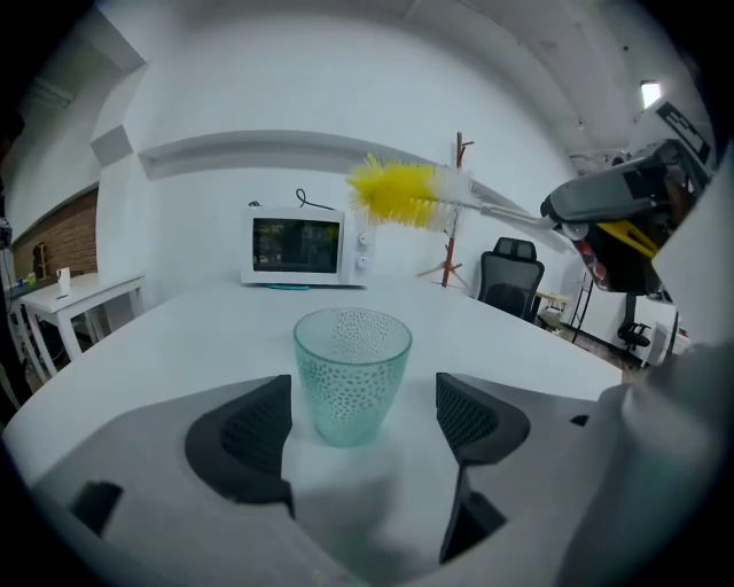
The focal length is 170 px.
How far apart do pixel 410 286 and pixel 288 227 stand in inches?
19.95

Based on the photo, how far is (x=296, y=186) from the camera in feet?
2.735

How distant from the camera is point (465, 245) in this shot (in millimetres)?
1236

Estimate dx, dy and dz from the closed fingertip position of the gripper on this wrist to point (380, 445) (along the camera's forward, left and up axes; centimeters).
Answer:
(0.6, -0.2, -7.4)

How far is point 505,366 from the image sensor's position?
0.725 feet

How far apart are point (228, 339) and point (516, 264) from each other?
5.564ft

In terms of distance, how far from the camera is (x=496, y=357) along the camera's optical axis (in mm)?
245

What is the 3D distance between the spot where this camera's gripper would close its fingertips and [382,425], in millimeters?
74

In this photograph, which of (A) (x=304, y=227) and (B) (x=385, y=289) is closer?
(A) (x=304, y=227)

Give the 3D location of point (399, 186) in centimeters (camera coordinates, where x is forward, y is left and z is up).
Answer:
(13.8, -2.8, 9.4)

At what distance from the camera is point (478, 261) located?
1322 millimetres

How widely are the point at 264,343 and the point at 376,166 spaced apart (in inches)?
10.70

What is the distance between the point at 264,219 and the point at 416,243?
3.056 feet

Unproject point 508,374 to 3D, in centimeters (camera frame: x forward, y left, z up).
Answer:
(20.2, -21.0, -12.3)

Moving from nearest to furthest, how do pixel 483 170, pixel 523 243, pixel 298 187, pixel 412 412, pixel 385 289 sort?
pixel 412 412, pixel 385 289, pixel 298 187, pixel 483 170, pixel 523 243

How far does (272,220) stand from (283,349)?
0.406 metres

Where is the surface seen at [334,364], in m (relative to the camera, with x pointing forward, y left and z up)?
(0.086, 0.017, -0.038)

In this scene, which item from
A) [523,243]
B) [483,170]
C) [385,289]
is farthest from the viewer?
[523,243]

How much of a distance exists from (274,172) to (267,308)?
871mm

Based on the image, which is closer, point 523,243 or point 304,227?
point 304,227

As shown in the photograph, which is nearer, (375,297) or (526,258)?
(375,297)

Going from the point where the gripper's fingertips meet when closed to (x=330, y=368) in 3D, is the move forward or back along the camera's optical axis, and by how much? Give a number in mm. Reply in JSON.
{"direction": "back", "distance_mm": 23}

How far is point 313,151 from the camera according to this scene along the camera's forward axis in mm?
801

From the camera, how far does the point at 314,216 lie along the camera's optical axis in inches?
19.08

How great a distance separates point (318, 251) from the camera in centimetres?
51.6

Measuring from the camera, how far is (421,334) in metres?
0.317

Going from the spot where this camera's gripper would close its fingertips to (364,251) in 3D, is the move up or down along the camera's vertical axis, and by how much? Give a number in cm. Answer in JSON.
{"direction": "up", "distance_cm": 18.3}
